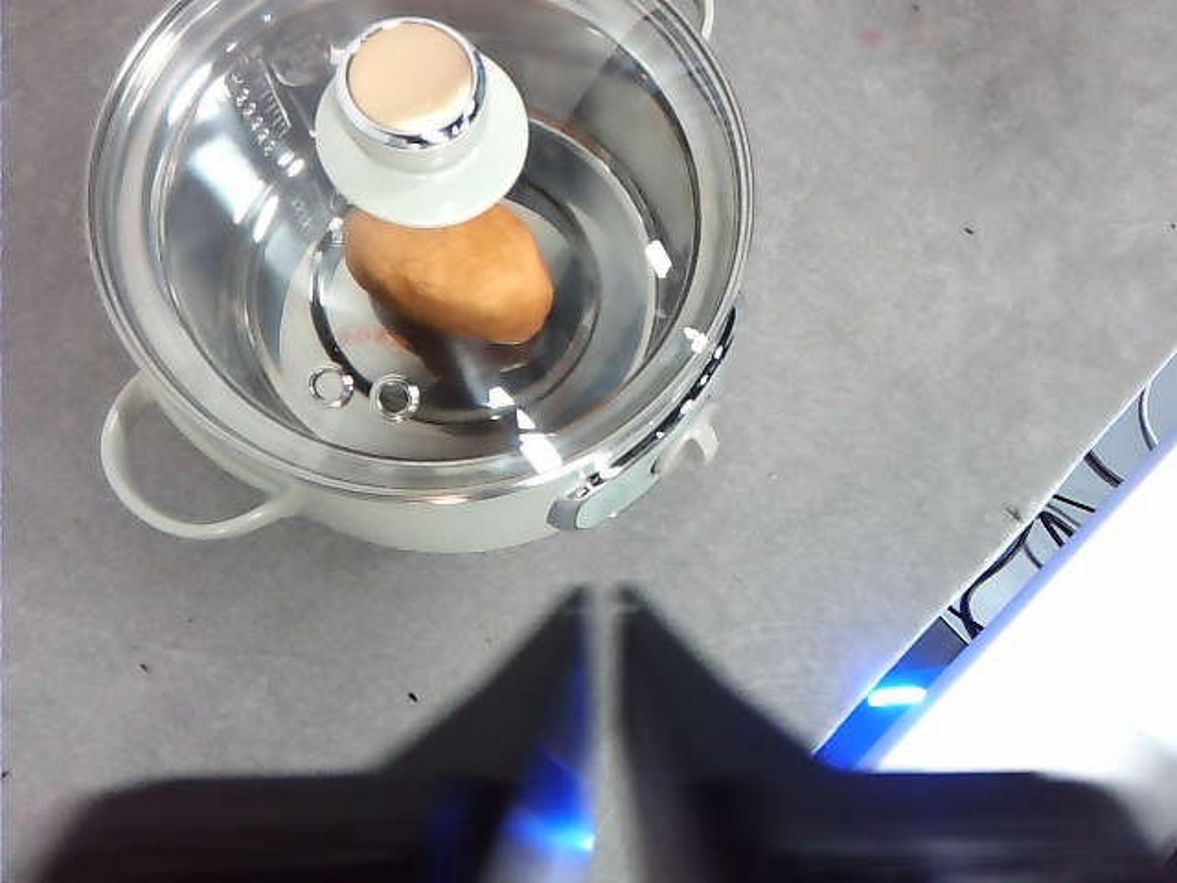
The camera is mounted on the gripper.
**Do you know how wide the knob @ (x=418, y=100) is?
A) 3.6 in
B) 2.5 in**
B)

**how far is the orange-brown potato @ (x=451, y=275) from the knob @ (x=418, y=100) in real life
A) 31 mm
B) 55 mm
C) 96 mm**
C)

